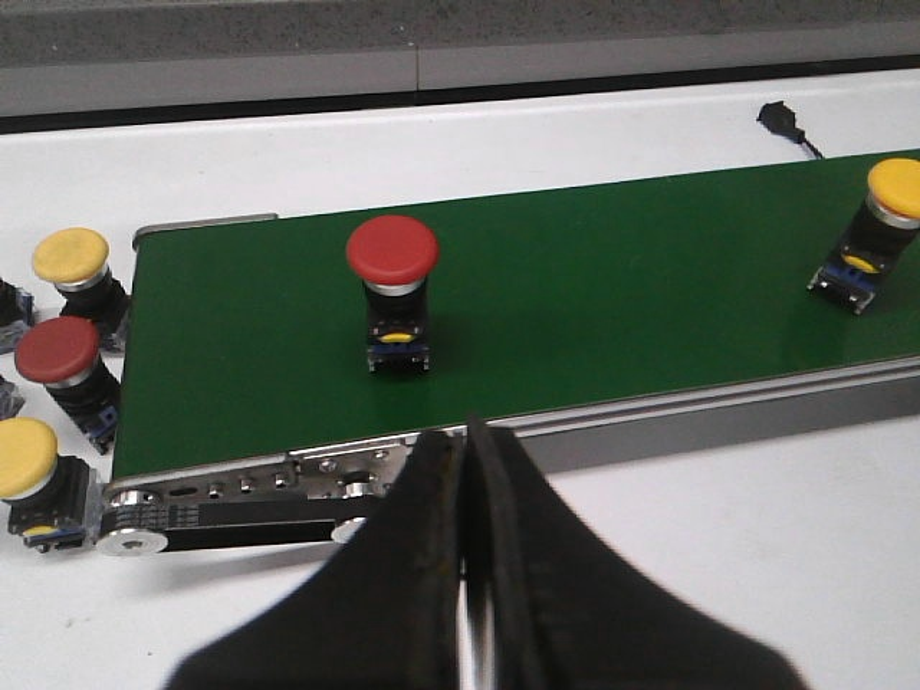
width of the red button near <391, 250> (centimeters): 3.7
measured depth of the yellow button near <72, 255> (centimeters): 37.7
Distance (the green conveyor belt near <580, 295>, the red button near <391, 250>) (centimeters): 13.2
